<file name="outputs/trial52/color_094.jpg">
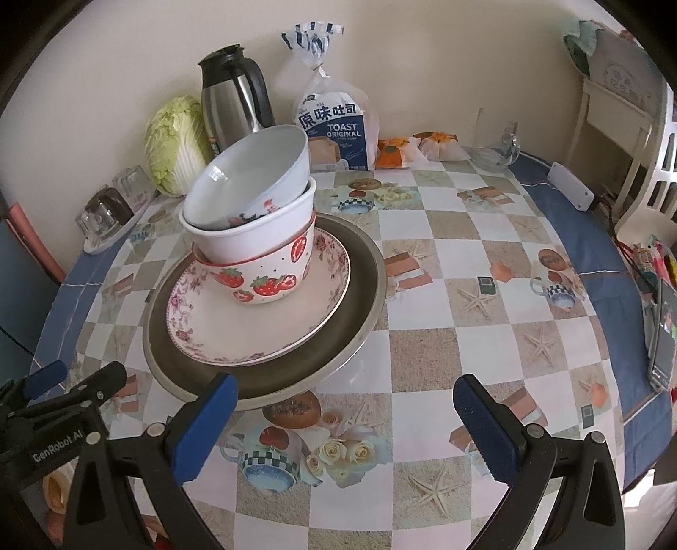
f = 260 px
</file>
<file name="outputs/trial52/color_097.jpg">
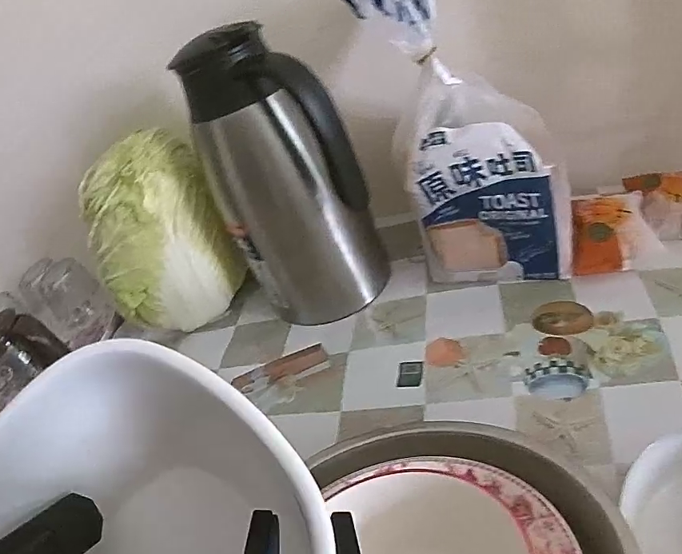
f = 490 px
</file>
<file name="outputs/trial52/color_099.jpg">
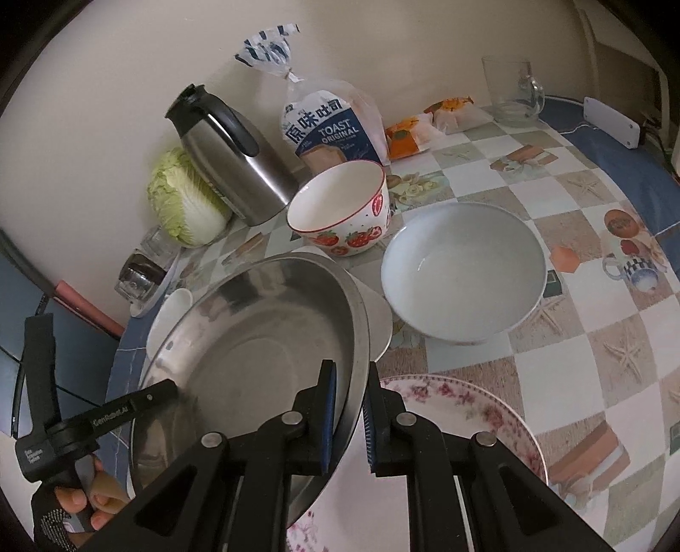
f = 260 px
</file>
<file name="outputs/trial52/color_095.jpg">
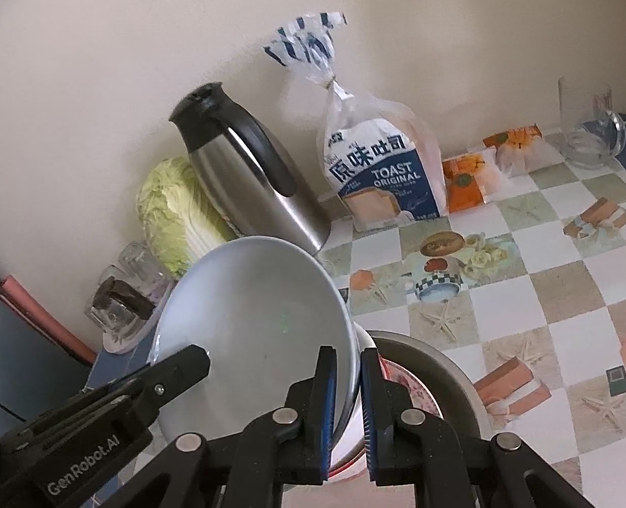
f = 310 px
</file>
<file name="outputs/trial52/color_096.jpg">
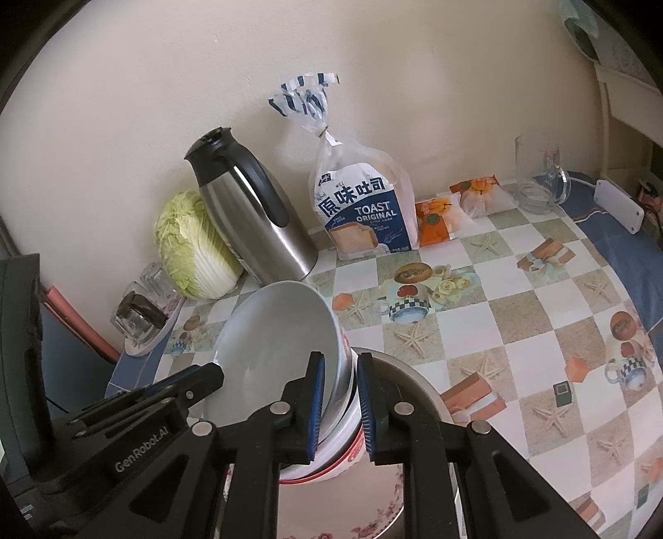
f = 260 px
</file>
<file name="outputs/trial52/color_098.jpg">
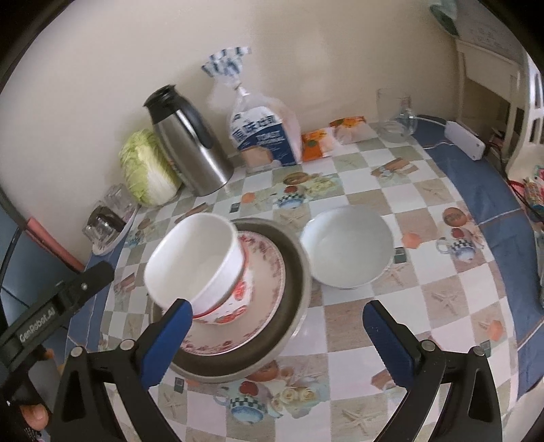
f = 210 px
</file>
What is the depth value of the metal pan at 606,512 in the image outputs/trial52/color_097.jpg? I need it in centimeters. Approximately 20.0 cm
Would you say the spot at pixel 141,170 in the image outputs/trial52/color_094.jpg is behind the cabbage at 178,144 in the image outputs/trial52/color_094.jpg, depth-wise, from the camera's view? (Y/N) Y
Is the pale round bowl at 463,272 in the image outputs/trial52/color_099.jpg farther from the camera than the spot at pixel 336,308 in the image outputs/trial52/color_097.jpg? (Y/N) N
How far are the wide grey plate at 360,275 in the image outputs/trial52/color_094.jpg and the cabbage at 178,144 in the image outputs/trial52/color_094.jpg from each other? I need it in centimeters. Approximately 43.1 cm
